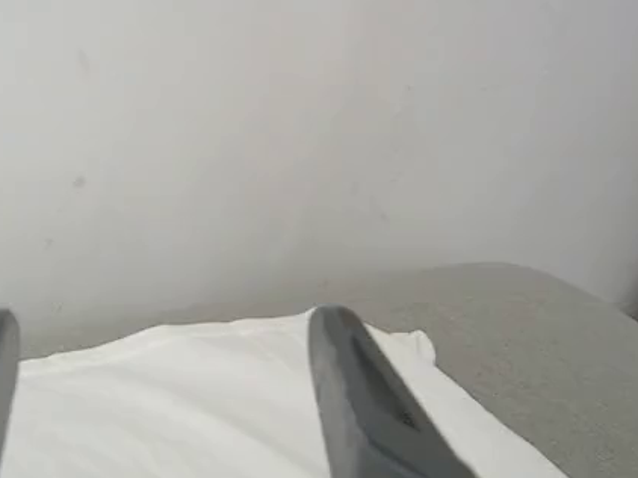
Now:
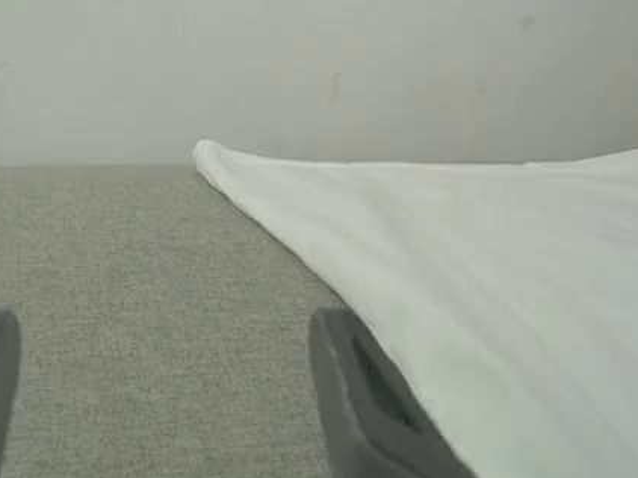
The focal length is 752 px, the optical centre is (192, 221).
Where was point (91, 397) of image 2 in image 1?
out of view
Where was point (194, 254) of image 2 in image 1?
out of view
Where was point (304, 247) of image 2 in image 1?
out of view
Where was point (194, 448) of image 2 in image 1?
out of view
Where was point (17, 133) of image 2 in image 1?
out of view
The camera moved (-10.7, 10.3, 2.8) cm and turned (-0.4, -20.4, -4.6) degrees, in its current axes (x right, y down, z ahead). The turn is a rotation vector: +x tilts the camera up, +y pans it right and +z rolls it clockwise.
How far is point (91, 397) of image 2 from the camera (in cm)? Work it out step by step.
Same point in image 1: out of view, so can't triangulate
Depth: about 20.5 cm
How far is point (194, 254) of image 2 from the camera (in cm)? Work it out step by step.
Same point in image 1: out of view, so can't triangulate
Depth: about 27.4 cm
